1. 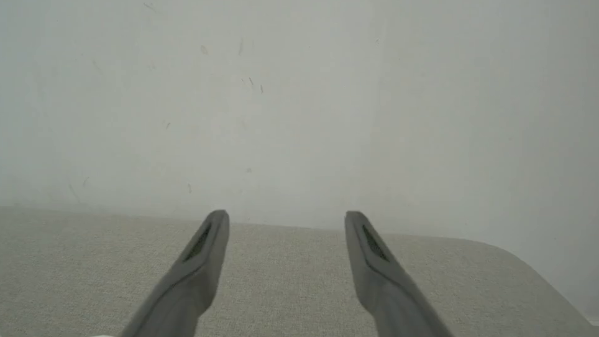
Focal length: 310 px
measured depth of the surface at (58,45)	535 millimetres
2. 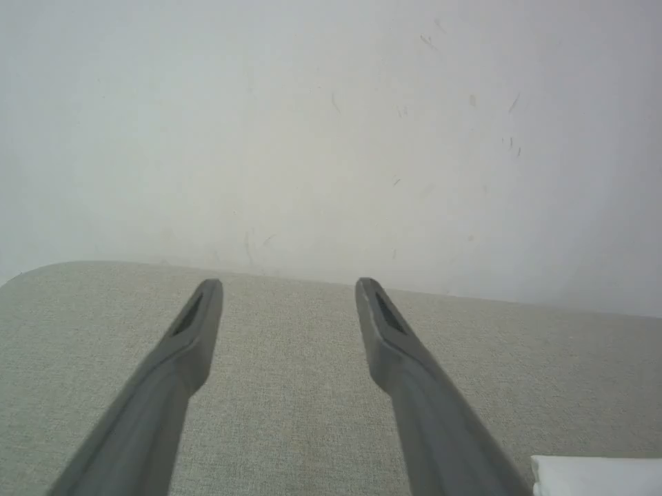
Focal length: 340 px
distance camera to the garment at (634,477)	200 millimetres
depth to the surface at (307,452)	234 millimetres
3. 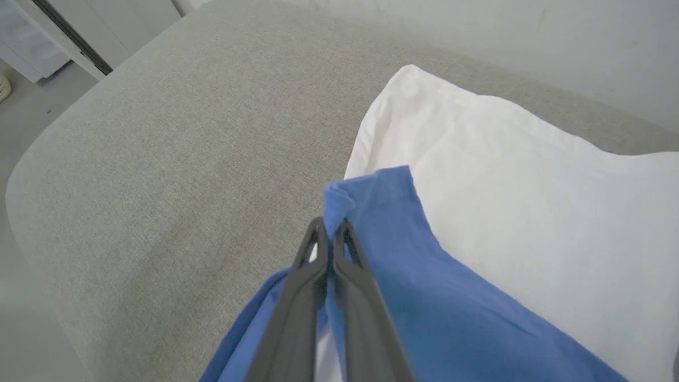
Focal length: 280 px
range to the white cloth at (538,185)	226 millimetres
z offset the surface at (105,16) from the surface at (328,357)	838 millimetres
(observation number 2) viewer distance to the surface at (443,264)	645 millimetres
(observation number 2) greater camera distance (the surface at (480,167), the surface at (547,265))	the surface at (547,265)
